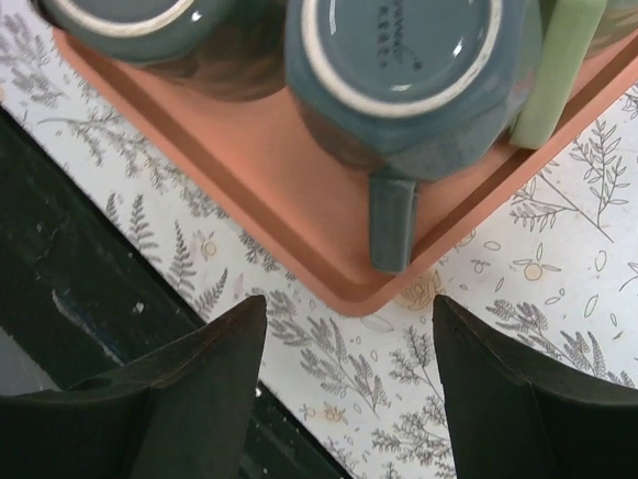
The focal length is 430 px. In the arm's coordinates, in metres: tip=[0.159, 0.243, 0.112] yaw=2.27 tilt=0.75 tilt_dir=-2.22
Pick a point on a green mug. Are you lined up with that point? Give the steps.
Green mug: at (591, 15)
Going straight down, the gripper lands at: (381, 266)
Error right in the image ≈ 0.074 m
Error up in the image ≈ 0.091 m
Image right, in the arm's axes = (cos(yaw), sin(yaw)) = (cos(2.27), sin(2.27)) = (-0.644, 0.765)
Image up, in the arm's axes = (-sin(yaw), cos(yaw)) = (-0.765, -0.644)
Move = error right × image right + error up × image up = 0.074 × (-0.644, 0.765) + 0.091 × (-0.765, -0.644) = (-0.117, -0.002) m
Goal = tip + move = (0.159, 0.243) + (-0.117, -0.002) = (0.042, 0.241) m
Distance to move = √((-0.117)² + (-0.002)²) = 0.117 m
Lined up (within 0.02 m)? 0.117 ≥ 0.02, so no
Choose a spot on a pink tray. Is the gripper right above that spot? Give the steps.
Pink tray: at (249, 153)
Going straight down, the gripper lands at: (381, 266)
Error right in the image ≈ -0.073 m
Error up in the image ≈ 0.060 m
Image right, in the arm's axes = (cos(yaw), sin(yaw)) = (cos(2.27), sin(2.27)) = (-0.644, 0.765)
Image up, in the arm's axes = (-sin(yaw), cos(yaw)) = (-0.765, -0.644)
Move = error right × image right + error up × image up = -0.073 × (-0.644, 0.765) + 0.060 × (-0.765, -0.644) = (0.001, -0.094) m
Goal = tip + move = (0.159, 0.243) + (0.001, -0.094) = (0.160, 0.149) m
Distance to move = √(0.001² + (-0.094)²) = 0.094 m
Lined up (within 0.02 m)? 0.094 ≥ 0.02, so no
